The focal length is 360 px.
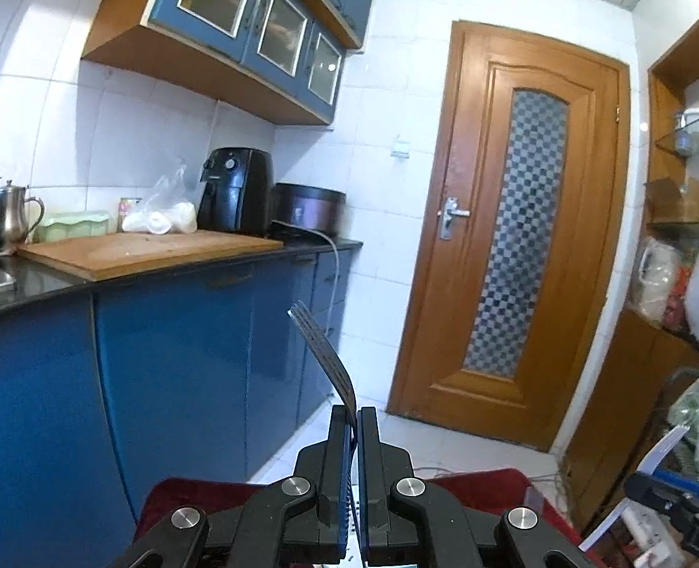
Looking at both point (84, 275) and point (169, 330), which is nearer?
point (84, 275)

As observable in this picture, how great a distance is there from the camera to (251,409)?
3.278ft

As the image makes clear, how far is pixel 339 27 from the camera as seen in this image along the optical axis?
124.5 cm

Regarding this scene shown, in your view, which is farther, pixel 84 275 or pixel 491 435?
pixel 491 435

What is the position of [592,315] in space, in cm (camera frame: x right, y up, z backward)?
(106.3, -10.9, -129.4)

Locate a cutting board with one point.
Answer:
[145, 253]

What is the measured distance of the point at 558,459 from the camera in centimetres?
134.2

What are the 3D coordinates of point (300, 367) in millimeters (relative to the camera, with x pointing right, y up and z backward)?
(-186, -312, -1308)

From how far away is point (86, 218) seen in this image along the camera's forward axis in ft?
2.441

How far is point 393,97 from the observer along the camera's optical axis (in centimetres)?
146.3

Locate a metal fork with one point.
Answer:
(327, 358)

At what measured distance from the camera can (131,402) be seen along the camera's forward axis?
544 mm

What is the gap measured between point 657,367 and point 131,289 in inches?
53.80

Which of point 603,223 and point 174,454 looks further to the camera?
point 603,223

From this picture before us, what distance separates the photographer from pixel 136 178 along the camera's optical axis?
3.199 ft

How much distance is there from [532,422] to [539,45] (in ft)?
5.824

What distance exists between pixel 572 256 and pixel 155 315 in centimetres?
149.4

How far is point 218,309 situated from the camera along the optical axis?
2.543 ft

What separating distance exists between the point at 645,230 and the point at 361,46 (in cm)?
149.9
